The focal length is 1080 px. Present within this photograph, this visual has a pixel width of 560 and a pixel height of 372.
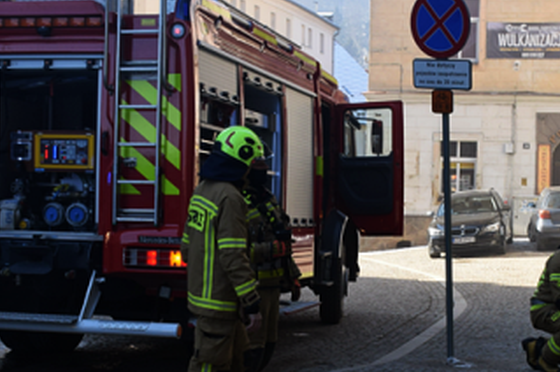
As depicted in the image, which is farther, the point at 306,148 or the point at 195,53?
the point at 306,148

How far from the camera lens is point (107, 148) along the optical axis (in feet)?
26.8

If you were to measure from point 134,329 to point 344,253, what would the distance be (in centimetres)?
494

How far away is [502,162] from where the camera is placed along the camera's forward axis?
32.1 metres

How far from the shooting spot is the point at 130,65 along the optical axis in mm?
8082

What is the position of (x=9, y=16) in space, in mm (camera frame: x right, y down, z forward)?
(-2046, -1281, 8436)

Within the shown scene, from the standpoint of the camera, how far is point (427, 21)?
30.1 ft

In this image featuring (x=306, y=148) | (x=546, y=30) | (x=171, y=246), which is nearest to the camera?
(x=171, y=246)

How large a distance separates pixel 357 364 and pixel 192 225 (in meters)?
3.66

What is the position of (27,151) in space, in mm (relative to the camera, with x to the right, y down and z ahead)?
(-1960, -261, 8577)

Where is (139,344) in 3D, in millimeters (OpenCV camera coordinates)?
(-1362, 1548, 10559)

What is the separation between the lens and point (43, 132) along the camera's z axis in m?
8.46

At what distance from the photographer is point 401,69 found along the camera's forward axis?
109 feet

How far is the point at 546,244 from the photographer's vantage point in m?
25.9

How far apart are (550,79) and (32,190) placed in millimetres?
25608

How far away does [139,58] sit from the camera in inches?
318

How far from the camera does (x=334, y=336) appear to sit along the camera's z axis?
1124 cm

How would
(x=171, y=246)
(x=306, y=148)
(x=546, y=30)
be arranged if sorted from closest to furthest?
1. (x=171, y=246)
2. (x=306, y=148)
3. (x=546, y=30)

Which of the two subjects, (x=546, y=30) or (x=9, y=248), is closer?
(x=9, y=248)

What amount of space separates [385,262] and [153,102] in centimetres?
1497

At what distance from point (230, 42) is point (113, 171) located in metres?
1.53

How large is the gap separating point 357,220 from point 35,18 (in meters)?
4.74
